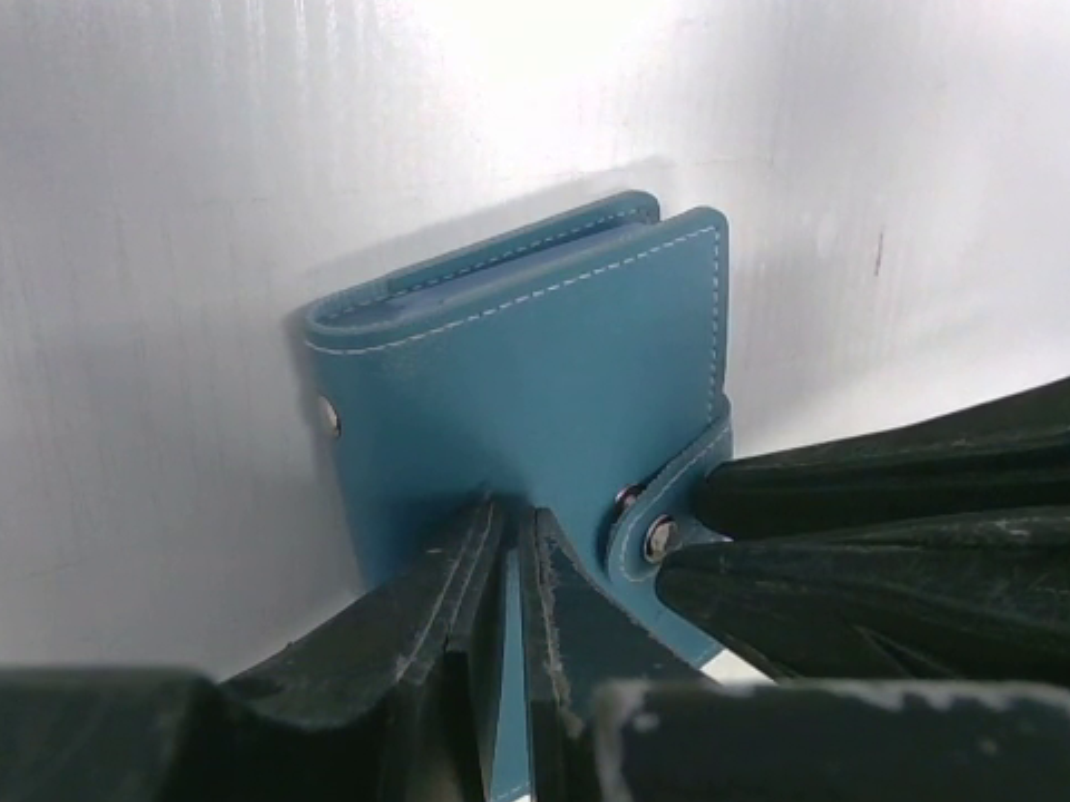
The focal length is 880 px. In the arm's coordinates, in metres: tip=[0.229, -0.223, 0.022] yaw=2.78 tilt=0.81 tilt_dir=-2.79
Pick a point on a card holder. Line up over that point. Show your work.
Card holder: pixel (540, 366)
Going straight down, the gripper lands at: (446, 483)
Error right in the image ≈ 0.010 m
Error up in the image ≈ 0.025 m
Image right, in the arm's axes = (cos(yaw), sin(yaw)) = (cos(2.78), sin(2.78)) = (-0.935, 0.354)
Image up, in the arm's axes = (-sin(yaw), cos(yaw)) = (-0.354, -0.935)
Move = error right × image right + error up × image up = 0.010 × (-0.935, 0.354) + 0.025 × (-0.354, -0.935) = (-0.018, -0.020) m
Goal = tip + move = (0.229, -0.223) + (-0.018, -0.020) = (0.211, -0.243) m
Length of the move = √((-0.018)² + (-0.020)²) = 0.027 m
Lined up before the move (within 0.02 m)? 0.027 ≥ 0.02, so no
